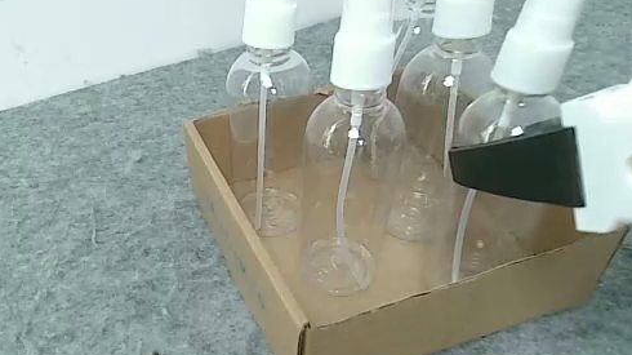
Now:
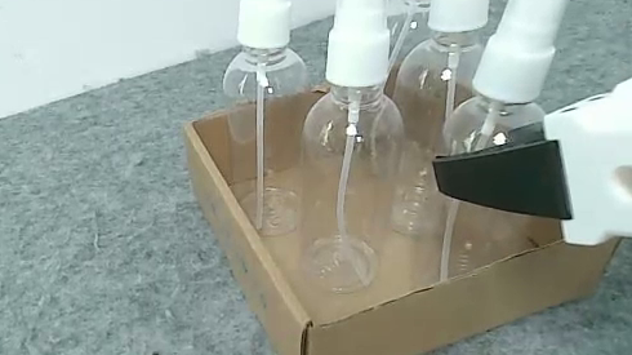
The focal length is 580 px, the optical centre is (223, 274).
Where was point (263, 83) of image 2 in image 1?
[267, 83]
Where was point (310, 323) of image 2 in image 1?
[307, 324]
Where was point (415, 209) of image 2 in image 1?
[413, 214]
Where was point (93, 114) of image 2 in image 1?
[93, 109]
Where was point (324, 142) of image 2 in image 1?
[326, 145]
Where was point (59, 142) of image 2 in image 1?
[59, 137]
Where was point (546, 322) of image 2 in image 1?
[540, 330]
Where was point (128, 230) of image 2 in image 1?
[126, 227]
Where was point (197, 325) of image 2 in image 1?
[194, 324]
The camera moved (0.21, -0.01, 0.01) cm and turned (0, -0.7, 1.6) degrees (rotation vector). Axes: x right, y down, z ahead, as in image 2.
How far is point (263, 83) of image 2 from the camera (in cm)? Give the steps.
In image 1: (267, 83)
Lens distortion: small
With the camera's turn undone = (267, 83) rotated by (0, 0.7, -1.6) degrees = (269, 82)
Shift in x = 269 - 263 = 6 px, too small to triangulate
Depth by eye ≈ 25.1 cm
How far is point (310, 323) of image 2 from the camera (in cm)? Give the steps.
In image 1: (307, 324)
Lens distortion: small
With the camera's turn undone = (307, 324) rotated by (0, 0.7, -1.6) degrees = (316, 322)
Shift in x = 316 - 310 = 6 px, too small to triangulate
Depth by eye ≈ 20.8 cm
